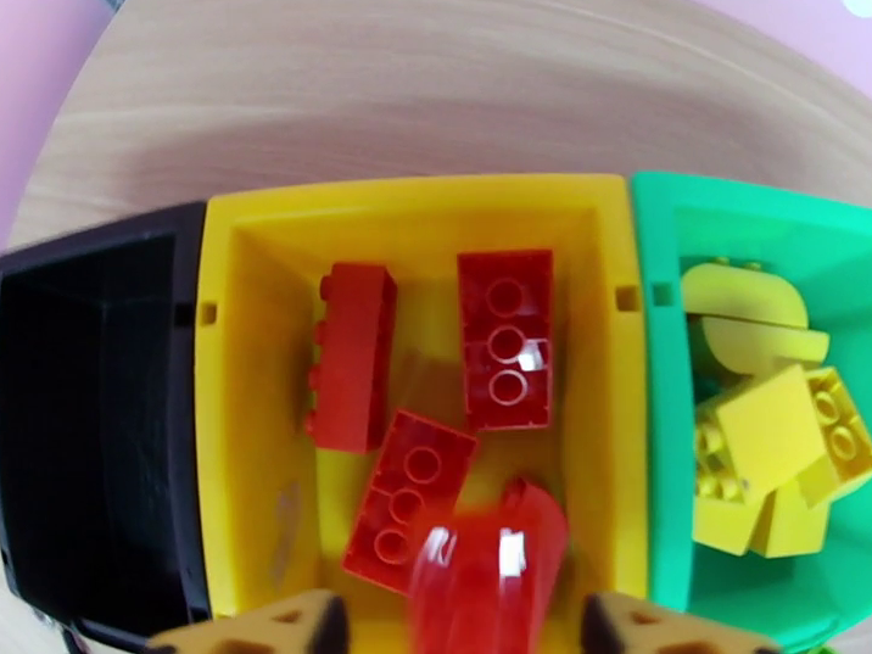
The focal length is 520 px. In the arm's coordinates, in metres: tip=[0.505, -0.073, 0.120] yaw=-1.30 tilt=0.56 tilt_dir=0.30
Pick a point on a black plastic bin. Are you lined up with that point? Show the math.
Black plastic bin: at (93, 309)
Where the gripper would land: (470, 508)
Error right in the image ~ -0.187 m
Error up in the image ~ 0.082 m
Image right, in the arm's axes = (cos(yaw), sin(yaw)) = (cos(-1.30), sin(-1.30)) = (0.267, -0.964)
Image up, in the arm's axes = (-sin(yaw), cos(yaw)) = (0.964, 0.267)
Move = error right * image right + error up * image up = -0.187 * (0.267, -0.964) + 0.082 * (0.964, 0.267) = (0.029, 0.202) m
Target = tip + move = (0.505, -0.073) + (0.029, 0.202) = (0.534, 0.129) m
Length of the move = sqrt(0.029**2 + 0.202**2) = 0.204 m
Lined up (within 0.02 m)? 0.204 >= 0.02, so no
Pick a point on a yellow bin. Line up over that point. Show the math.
Yellow bin: at (279, 499)
Where the gripper would land: (470, 508)
Error right in the image ~ -0.063 m
Error up in the image ~ 0.008 m
Image right, in the arm's axes = (cos(yaw), sin(yaw)) = (cos(-1.30), sin(-1.30)) = (0.267, -0.964)
Image up, in the arm's axes = (-sin(yaw), cos(yaw)) = (0.964, 0.267)
Move = error right * image right + error up * image up = -0.063 * (0.267, -0.964) + 0.008 * (0.964, 0.267) = (-0.009, 0.063) m
Target = tip + move = (0.505, -0.073) + (-0.009, 0.063) = (0.496, -0.010) m
Length of the move = sqrt((-0.009)**2 + 0.063**2) = 0.064 m
Lined up already (within 0.02 m)? 0.064 >= 0.02, so no
